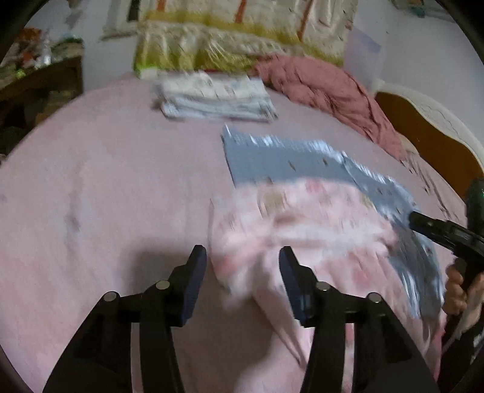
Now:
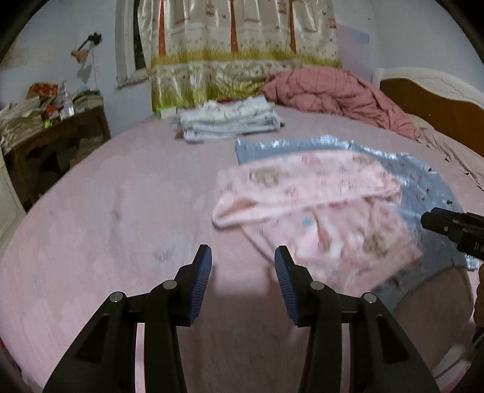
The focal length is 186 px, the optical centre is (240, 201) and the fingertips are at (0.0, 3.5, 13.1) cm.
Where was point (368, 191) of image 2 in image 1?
[365, 232]
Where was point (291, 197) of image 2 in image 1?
[295, 234]
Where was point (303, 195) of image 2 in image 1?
[306, 232]
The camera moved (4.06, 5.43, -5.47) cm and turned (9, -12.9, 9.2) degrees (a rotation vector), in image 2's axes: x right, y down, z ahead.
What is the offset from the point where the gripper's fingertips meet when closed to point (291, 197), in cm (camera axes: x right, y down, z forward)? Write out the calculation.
In image 1: (295, 234)
Lens distortion: small
Without the rotation = (295, 234) rotated by (-9, 12.9, -9.2) degrees = (356, 256)
Parallax in x = 356 - 291 = 65 px
Pixels from centre = 356 - 240 = 116 px
Depth = (focal length × move right - pixels from centre × move ahead) / parallax = (186 × 4.06 - 116 × (-5.47)) / 65 = (755.16 - (-634.52)) / 65 = 1389.68 / 65 = 21.4 cm
Right of the camera ≈ 6.0 cm
Down from the camera ≈ -0.6 cm
From the fingertips = (right, down, depth) - fingertips = (6.0, -0.6, 21.4) - (0.0, 3.5, 13.1) = (6.0, -4.1, 8.3) cm
Would closing now pinch that exact spot? no
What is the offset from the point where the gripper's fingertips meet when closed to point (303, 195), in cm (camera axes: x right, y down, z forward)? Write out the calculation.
In image 1: (306, 232)
Lens distortion: small
Without the rotation = (306, 232) rotated by (-9, 12.9, -9.2) degrees = (370, 252)
Parallax in x = 370 - 303 = 67 px
Pixels from centre = 370 - 240 = 130 px
Depth = (focal length × move right - pixels from centre × move ahead) / parallax = (186 × 4.06 - 130 × (-5.47)) / 67 = (755.16 - (-711.1)) / 67 = 1466.26 / 67 = 21.9 cm
Right of the camera ≈ 7.7 cm
Down from the camera ≈ -0.8 cm
From the fingertips = (right, down, depth) - fingertips = (7.7, -0.8, 21.9) - (0.0, 3.5, 13.1) = (7.7, -4.3, 8.8) cm
Would closing now pinch that exact spot? no
